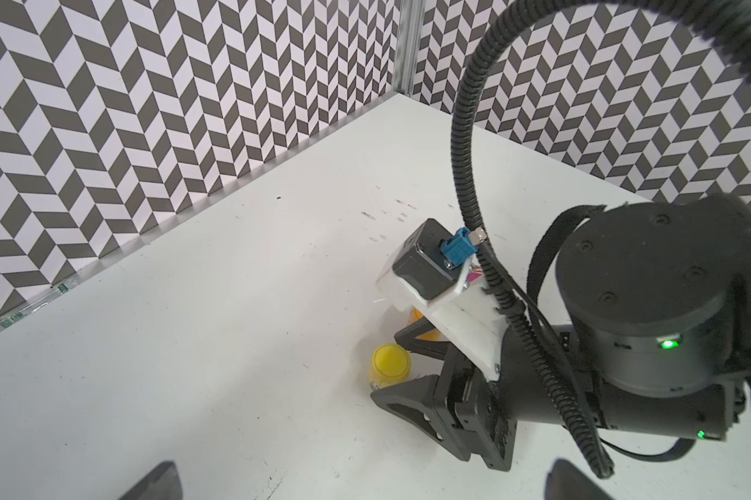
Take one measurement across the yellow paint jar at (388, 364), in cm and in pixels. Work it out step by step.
Physical span ≈ 3.7 cm
Edge pixels: (370, 370), (410, 359)
Span in pixels = √((410 - 370)² + (370 - 359)²) = 41 px
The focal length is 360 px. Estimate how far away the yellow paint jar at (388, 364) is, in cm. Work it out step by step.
Distance from the camera = focal length · physical span / span in pixels = 360 · 3.7 / 41 = 32.5 cm
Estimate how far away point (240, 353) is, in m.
0.353
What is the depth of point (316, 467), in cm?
29.2
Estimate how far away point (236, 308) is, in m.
0.386
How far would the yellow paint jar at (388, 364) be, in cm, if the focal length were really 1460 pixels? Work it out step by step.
Distance from the camera = focal length · physical span / span in pixels = 1460 · 3.7 / 41 = 131.8 cm
